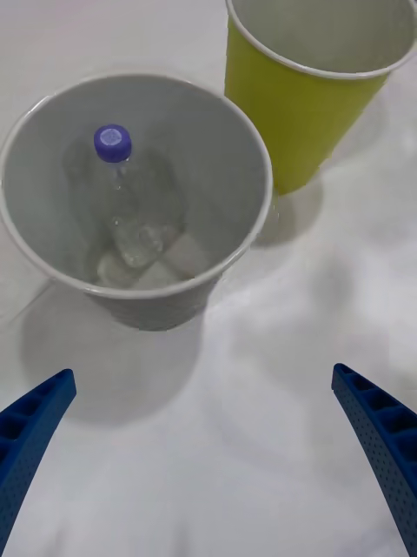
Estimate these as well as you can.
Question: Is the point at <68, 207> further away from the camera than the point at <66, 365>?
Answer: No

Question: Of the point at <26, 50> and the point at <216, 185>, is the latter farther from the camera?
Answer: No

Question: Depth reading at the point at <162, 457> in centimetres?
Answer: 39.8 cm

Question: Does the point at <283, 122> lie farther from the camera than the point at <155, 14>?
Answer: No

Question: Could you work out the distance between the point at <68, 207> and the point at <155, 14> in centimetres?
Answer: 51.8 cm

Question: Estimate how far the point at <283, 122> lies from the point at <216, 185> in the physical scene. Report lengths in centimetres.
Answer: 11.2 cm

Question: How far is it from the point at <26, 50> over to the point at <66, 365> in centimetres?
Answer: 53.3 cm

